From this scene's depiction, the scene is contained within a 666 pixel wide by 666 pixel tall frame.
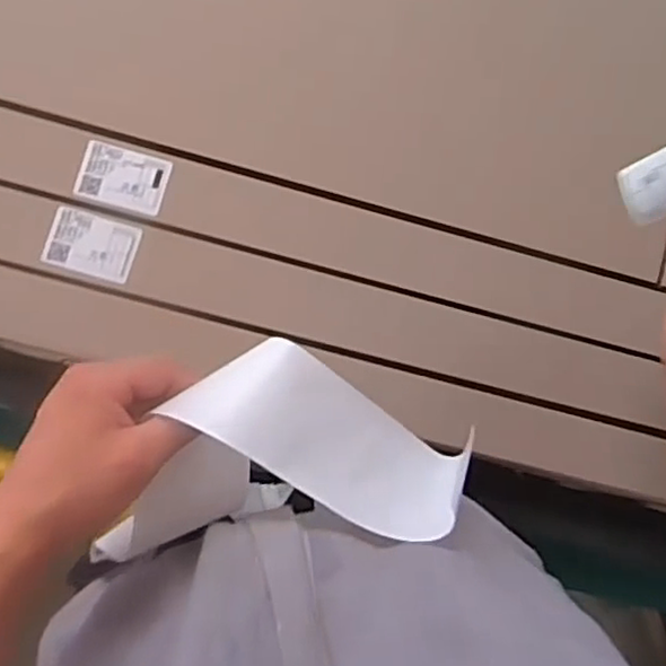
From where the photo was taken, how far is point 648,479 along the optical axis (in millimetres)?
558

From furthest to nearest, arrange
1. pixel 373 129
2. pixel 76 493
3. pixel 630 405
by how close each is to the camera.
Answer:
pixel 373 129 → pixel 630 405 → pixel 76 493

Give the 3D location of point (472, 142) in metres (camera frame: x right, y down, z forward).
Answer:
(0.164, -0.224, 0.760)

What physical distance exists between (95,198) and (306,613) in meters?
0.320

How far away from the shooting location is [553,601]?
34.9 centimetres

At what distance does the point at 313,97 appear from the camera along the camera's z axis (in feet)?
2.710

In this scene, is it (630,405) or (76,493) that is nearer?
(76,493)

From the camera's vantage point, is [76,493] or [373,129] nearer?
[76,493]

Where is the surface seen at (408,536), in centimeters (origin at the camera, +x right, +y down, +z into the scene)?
(4.2, 9.6, 38.0)

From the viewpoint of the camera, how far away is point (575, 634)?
0.320 meters

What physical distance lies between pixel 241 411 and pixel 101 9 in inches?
24.33

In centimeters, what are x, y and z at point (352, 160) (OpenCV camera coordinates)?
(2.8, -22.0, 83.3)

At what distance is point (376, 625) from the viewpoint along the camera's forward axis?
1.086 ft

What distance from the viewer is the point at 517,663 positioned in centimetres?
30.8

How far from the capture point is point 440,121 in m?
0.777

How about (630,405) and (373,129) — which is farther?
(373,129)

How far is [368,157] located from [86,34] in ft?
1.179

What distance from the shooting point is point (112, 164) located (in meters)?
0.506

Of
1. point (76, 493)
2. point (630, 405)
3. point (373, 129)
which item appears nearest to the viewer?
point (76, 493)

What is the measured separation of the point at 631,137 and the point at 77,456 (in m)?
0.539

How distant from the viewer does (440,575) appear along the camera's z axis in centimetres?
36.1

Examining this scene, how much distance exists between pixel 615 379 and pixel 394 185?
41.4 cm

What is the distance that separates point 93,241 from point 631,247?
0.463 meters
